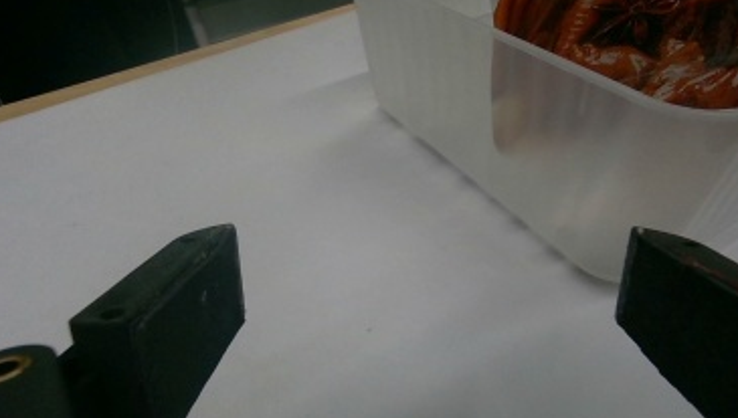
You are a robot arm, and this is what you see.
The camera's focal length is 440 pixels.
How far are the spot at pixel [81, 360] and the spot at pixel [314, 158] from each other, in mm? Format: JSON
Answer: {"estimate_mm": 232}
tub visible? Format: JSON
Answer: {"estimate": true}
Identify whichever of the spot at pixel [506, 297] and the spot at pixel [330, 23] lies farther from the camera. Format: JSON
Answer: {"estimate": "spot at pixel [330, 23]"}
